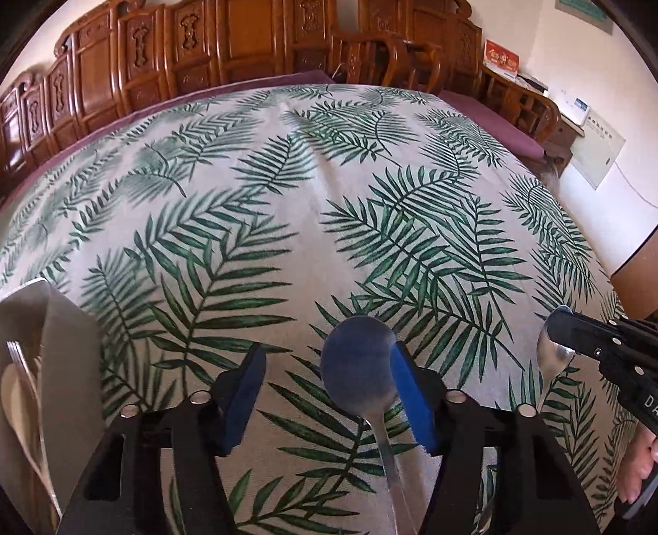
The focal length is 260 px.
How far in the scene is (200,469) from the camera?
4.2 centimetres

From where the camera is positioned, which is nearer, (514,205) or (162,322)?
(162,322)

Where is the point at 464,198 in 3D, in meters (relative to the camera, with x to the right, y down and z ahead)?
(0.132, -0.069, 0.219)

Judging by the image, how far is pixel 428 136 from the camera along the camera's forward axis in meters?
0.294

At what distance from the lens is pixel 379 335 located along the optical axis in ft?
0.375

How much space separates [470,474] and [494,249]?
0.620 feet

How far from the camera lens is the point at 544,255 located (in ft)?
0.618

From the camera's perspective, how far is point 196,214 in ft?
0.590

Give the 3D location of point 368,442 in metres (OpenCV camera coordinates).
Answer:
(0.019, 0.084, 0.102)

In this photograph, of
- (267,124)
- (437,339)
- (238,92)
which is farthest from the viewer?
(238,92)

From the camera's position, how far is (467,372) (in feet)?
0.408

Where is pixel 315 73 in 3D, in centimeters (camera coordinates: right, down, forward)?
(-5.3, -75.6, 79.1)

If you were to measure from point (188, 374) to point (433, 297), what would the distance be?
0.494ft

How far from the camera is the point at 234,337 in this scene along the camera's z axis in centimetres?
12.9

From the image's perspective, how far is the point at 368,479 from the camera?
0.091 meters

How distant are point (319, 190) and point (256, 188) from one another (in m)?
0.052

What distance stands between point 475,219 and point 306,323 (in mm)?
171

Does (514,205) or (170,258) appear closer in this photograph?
(170,258)

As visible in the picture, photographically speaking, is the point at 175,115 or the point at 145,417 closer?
the point at 145,417

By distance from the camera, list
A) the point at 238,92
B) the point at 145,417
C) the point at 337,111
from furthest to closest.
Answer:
1. the point at 238,92
2. the point at 337,111
3. the point at 145,417

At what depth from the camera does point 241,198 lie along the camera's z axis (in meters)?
0.192

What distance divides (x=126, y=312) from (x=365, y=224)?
0.179 meters

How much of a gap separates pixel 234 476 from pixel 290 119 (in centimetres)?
34.9
